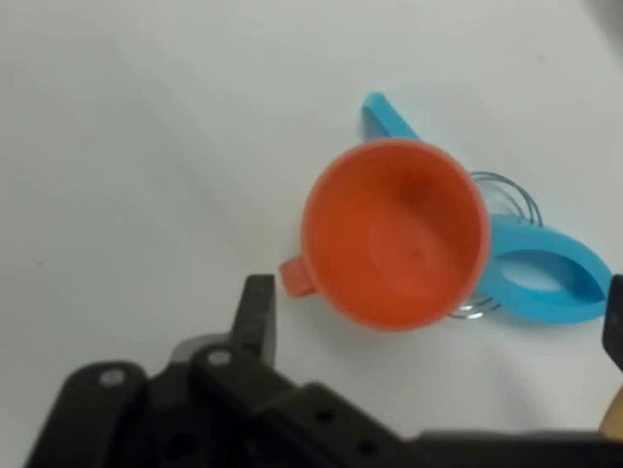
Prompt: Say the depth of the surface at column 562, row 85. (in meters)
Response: Close to 0.24 meters.

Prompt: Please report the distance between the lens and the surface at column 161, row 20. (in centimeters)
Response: Close to 23 centimeters.

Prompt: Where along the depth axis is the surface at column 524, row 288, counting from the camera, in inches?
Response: Around 10 inches.

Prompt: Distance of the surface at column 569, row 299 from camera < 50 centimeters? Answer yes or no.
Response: yes

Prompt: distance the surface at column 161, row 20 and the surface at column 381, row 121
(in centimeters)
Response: It's about 9 centimeters.

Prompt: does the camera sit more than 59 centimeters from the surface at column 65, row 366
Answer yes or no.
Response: no

